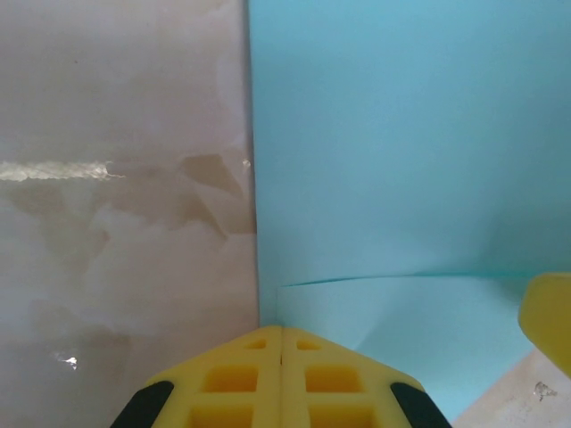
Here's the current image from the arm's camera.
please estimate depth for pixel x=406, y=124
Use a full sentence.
The distance between the lens and pixel x=406, y=124 is 3.7 in.
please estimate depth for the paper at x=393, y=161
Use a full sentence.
The distance between the lens and the paper at x=393, y=161 is 3.7 in.
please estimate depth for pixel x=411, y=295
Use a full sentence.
The distance between the lens and pixel x=411, y=295 is 4.1 in.
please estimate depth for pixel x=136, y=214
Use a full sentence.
The distance between the lens and pixel x=136, y=214 is 3.2 in.
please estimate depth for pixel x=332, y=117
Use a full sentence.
The distance between the lens and pixel x=332, y=117 is 3.4 in.
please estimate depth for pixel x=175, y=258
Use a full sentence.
The distance between the lens and pixel x=175, y=258 is 3.3 in.
